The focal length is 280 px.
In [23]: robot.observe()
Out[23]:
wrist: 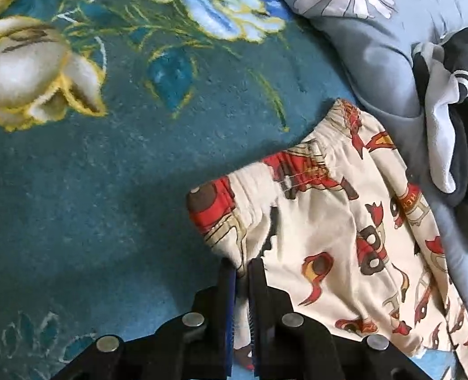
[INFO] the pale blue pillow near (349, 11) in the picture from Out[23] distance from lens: 216 mm
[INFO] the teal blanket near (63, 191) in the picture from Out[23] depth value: 131 mm
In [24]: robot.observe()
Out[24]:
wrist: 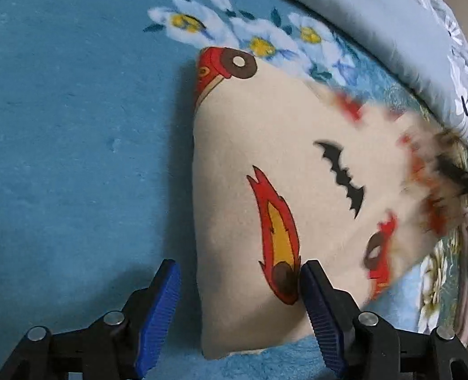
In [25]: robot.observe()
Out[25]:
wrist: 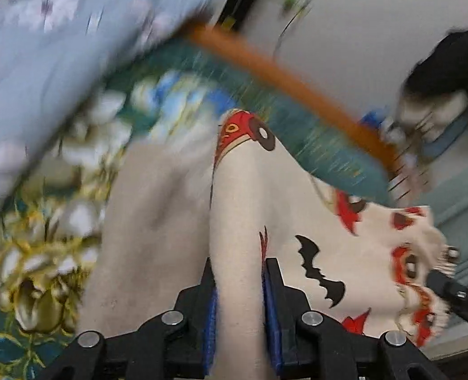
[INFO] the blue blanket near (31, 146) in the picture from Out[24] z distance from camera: 122 mm
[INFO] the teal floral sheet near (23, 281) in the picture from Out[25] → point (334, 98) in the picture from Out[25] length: 1693 mm
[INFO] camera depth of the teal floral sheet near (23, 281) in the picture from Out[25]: 226 mm
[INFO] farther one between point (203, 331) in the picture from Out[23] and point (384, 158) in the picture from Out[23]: Point (384, 158) in the picture from Out[23]
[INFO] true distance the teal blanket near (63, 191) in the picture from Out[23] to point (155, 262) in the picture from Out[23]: 66 mm
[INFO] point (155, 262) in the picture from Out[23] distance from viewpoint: 148 mm
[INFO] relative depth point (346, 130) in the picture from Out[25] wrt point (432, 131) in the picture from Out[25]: -652 mm
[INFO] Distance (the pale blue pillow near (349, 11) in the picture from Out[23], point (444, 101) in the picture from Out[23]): 135 mm
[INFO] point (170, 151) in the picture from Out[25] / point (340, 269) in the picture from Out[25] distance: 157 mm
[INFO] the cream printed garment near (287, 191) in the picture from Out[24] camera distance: 140 mm
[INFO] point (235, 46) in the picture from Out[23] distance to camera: 207 mm
